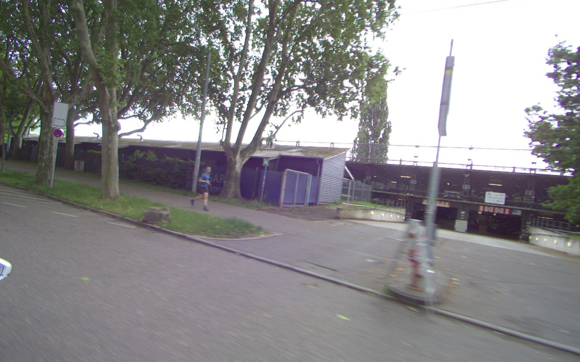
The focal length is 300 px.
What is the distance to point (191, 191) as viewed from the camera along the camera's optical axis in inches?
836

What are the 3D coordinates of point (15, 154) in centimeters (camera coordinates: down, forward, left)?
(-408, 3690, 3411)

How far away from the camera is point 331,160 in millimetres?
22929

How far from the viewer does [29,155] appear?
37789 mm

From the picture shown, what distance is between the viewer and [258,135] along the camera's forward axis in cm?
1966

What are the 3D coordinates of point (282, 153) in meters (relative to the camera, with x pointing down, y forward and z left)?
(-2.80, 24.11, 0.71)

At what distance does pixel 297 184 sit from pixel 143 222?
1127 cm

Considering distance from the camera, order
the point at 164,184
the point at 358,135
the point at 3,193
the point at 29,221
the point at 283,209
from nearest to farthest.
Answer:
the point at 29,221 < the point at 3,193 < the point at 283,209 < the point at 164,184 < the point at 358,135

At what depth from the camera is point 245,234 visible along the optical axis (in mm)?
9113

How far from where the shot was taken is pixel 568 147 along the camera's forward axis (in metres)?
16.8

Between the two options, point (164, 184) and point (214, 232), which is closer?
point (214, 232)

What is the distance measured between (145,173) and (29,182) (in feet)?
26.8

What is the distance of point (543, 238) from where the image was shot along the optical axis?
21973mm

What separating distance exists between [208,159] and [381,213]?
16.1m

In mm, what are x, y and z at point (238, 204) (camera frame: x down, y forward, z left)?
(789, 16463, 2895)

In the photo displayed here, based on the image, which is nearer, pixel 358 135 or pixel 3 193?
pixel 3 193

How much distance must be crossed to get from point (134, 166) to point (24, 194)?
444 inches

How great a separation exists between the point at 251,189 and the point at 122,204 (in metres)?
8.61

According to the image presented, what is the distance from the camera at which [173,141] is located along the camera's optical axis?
36.7 m

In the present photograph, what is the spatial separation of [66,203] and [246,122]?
32.8ft

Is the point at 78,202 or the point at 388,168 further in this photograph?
the point at 388,168

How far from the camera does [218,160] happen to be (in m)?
27.3

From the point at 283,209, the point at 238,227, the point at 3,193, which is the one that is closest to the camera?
the point at 238,227
